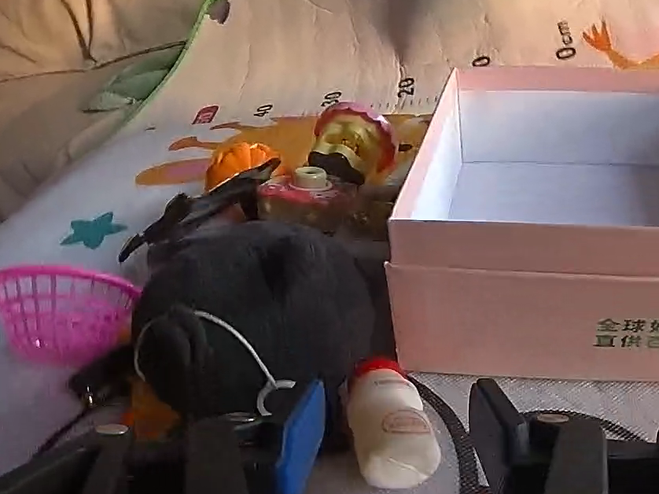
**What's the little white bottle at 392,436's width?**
About 1.0 inches.

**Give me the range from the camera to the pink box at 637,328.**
About 7.7 inches.

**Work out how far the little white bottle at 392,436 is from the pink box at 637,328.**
About 3.7 inches.

